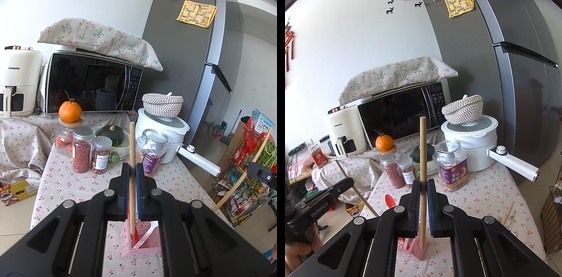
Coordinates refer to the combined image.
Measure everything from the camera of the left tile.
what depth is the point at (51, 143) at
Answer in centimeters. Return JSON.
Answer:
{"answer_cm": 50.0}
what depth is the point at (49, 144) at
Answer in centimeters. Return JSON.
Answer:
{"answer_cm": 48.4}
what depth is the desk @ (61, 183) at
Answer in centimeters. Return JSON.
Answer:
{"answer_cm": 32.3}
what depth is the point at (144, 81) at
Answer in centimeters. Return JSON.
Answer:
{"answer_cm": 84.7}
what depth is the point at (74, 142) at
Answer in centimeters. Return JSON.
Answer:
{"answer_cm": 33.5}
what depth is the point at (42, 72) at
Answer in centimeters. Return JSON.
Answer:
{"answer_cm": 41.6}
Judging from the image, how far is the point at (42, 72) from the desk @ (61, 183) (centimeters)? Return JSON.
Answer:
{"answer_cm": 48.5}
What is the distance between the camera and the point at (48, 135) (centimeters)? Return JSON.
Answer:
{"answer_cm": 48.3}
